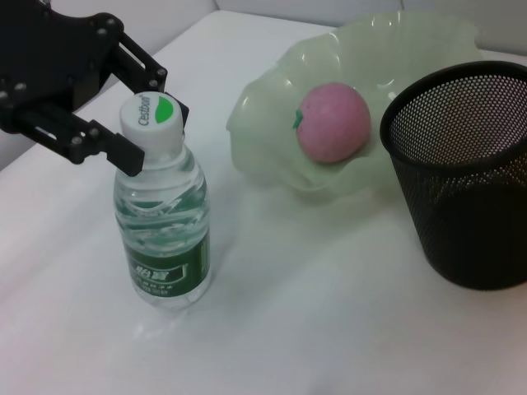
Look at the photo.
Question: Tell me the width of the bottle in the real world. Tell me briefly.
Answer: Looks like 2.2 inches.

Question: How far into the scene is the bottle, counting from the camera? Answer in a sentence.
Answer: I'd say 12.0 inches.

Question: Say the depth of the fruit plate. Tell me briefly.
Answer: Approximately 15.7 inches.

